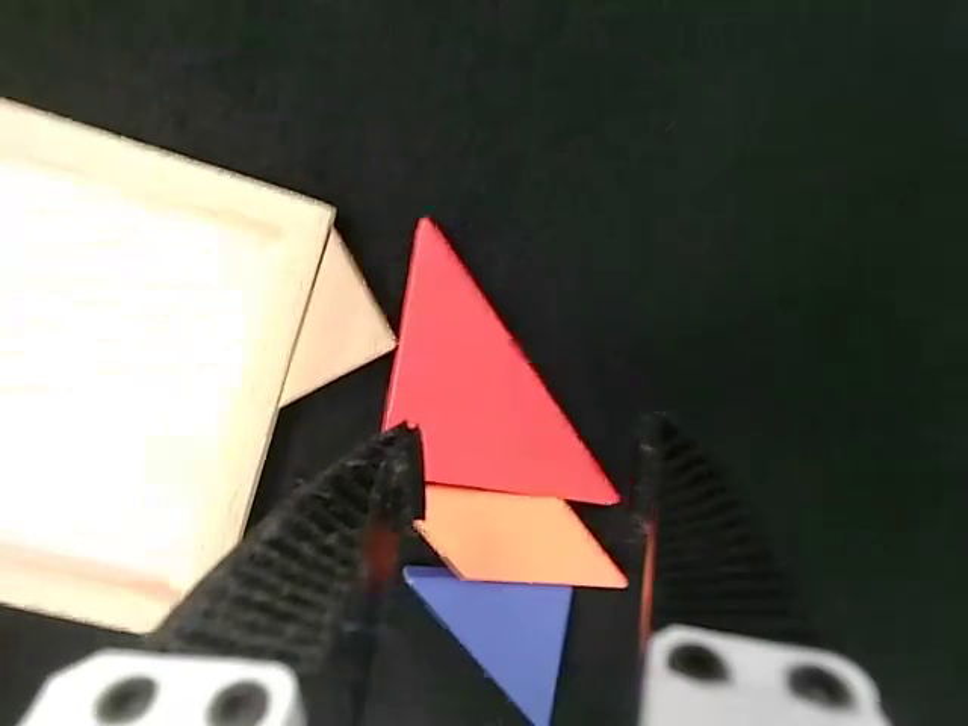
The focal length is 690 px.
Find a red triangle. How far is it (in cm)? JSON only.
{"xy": [477, 394], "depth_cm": 19.0}
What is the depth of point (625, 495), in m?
0.202
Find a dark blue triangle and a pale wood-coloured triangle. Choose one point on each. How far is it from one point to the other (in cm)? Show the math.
Dark blue triangle: at (499, 626), depth ≈ 19.8 cm
Pale wood-coloured triangle: at (341, 325), depth ≈ 18.4 cm
Gap in the image plane ≈ 9.6 cm
Depth gap = 19.8 - 18.4 = 1.4 cm
Straight-line distance = √(gap in the image plane² + depth gap²) = √(9.6² + 1.4²) = 9.7 cm
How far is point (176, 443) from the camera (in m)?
0.180
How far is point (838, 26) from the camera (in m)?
0.195
